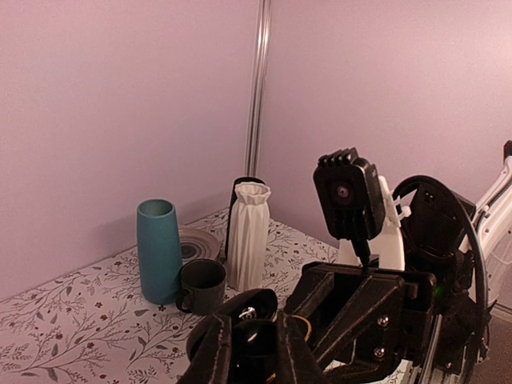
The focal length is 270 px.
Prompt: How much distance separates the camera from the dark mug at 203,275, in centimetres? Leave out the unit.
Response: 53.9

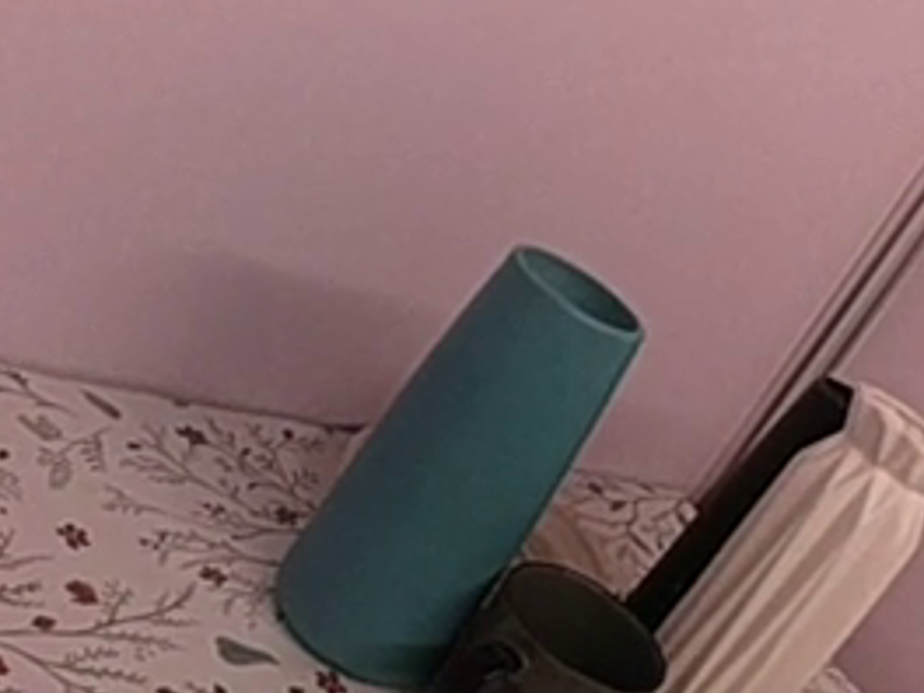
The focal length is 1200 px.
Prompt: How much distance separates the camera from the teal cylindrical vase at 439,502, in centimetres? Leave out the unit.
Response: 53.0

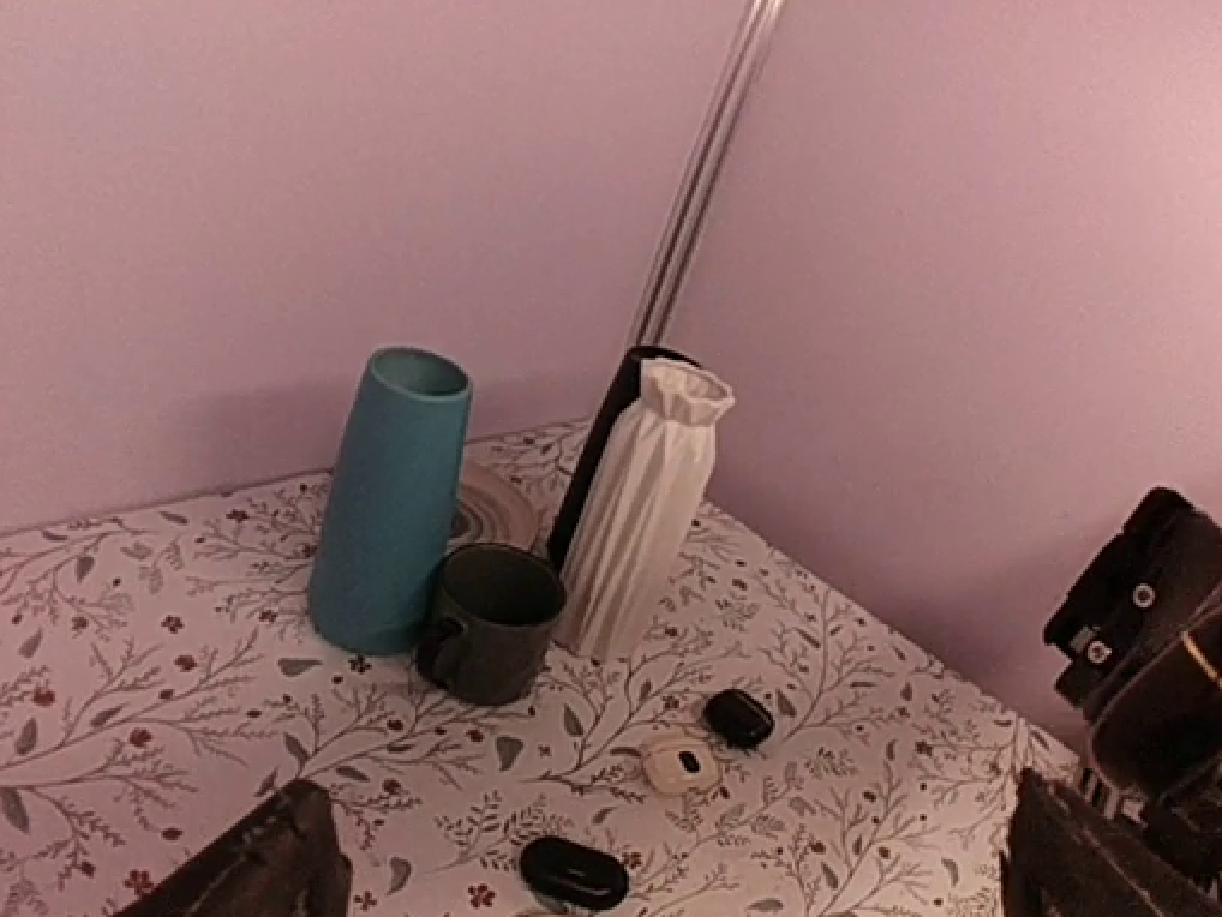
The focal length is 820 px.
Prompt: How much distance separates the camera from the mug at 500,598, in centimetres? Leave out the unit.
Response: 58.9

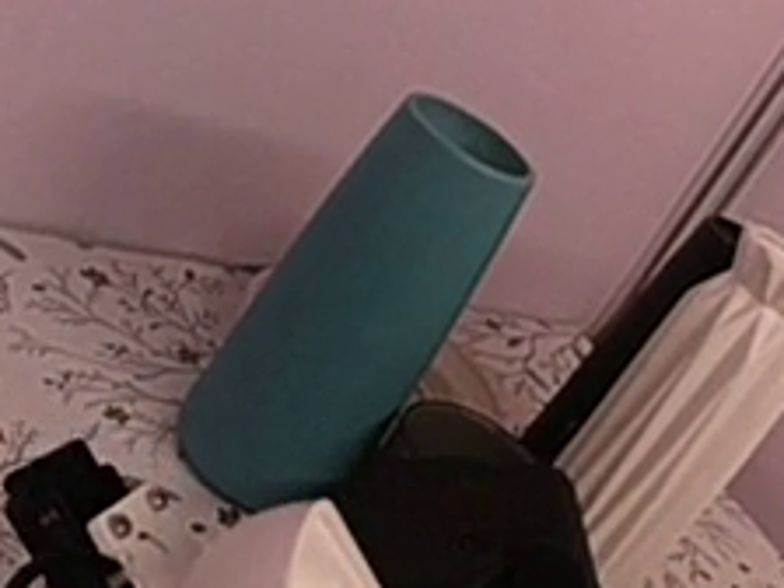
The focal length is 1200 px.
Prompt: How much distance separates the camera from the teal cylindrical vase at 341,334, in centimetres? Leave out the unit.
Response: 54.3

